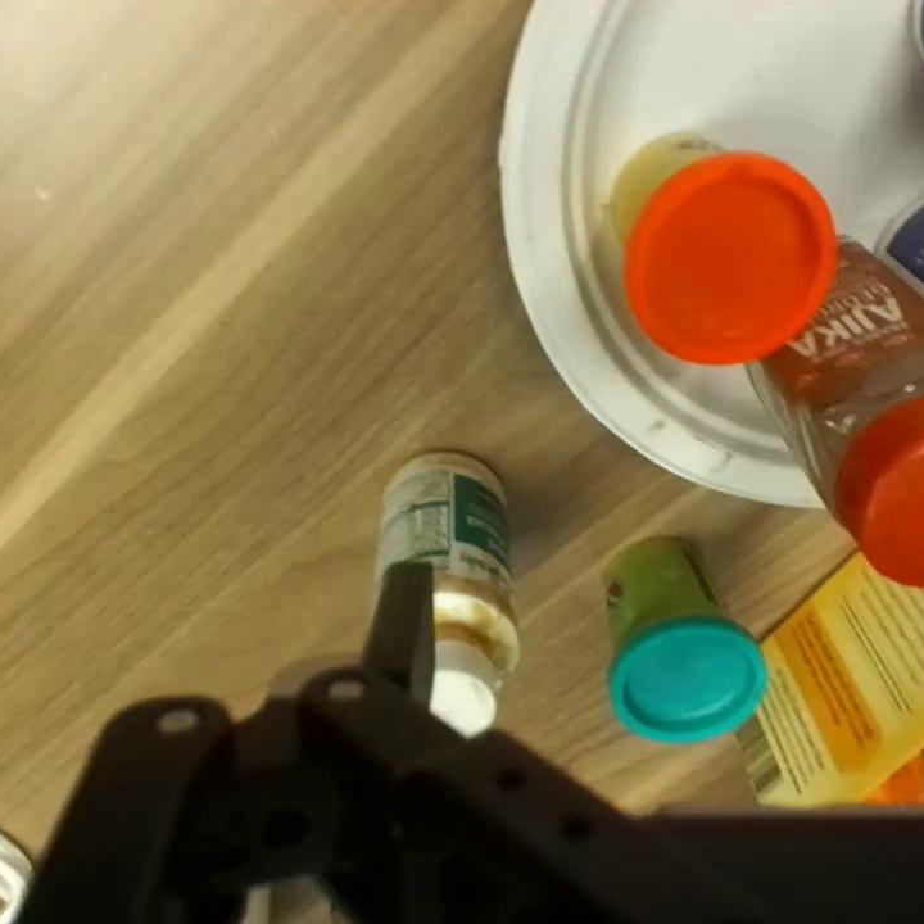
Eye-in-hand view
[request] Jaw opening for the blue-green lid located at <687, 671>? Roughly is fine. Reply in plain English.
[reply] Around 5 cm, I'd say.
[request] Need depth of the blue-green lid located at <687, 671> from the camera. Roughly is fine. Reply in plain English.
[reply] The camera is 30 cm from the blue-green lid located at <687, 671>.
